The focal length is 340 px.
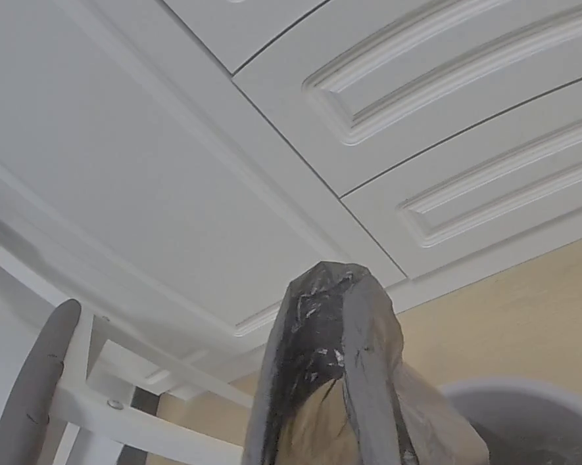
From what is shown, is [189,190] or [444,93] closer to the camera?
[444,93]

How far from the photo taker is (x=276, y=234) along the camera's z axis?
1.585 feet

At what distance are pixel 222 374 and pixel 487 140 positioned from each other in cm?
73.6

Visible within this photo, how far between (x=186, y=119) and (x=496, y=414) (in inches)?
16.18

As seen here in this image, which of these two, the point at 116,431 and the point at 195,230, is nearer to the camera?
the point at 116,431

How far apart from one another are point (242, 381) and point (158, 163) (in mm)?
560

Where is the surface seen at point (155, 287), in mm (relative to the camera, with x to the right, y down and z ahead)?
(-233, 83, 592)

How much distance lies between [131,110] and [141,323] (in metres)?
0.43

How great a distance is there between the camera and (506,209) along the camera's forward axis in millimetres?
390

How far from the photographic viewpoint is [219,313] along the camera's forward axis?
2.034 ft

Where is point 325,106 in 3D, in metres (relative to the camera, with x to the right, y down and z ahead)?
(0.030, -0.130, 0.358)

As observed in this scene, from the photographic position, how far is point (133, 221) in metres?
0.50

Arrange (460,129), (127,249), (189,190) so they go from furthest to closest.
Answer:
(127,249) > (189,190) > (460,129)

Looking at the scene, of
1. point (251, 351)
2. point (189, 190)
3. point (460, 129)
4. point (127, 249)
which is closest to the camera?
point (460, 129)

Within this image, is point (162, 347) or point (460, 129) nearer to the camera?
point (460, 129)

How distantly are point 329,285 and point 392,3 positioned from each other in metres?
0.28

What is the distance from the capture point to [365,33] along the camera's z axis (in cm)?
30.4

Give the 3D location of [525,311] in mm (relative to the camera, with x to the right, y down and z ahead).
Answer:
(332, 103, 399)

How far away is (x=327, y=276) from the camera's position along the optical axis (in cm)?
13.1

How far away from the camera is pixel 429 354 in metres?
0.48

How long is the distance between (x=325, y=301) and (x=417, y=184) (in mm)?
312

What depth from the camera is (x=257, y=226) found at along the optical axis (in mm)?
479

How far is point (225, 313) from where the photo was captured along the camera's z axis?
0.62m
